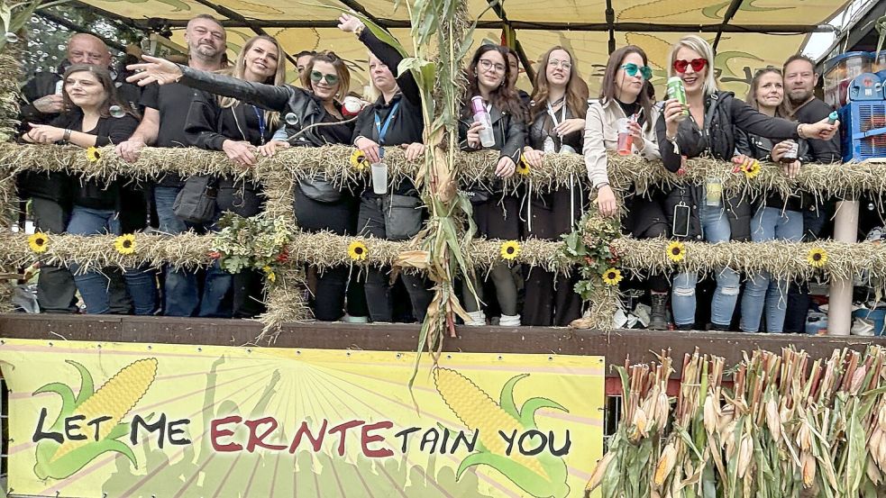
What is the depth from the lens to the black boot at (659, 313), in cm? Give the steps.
Opposite edges: (658, 292), (657, 330)
Real size parallel to the image plane ≈ 20.5 cm
Apparent size = √((658 - 657)² + (330 - 292)²) = 38 px
Focal length ≈ 570 px
Distance = focal length · real size / apparent size = 570 · 20.5 / 38 = 307.5 cm
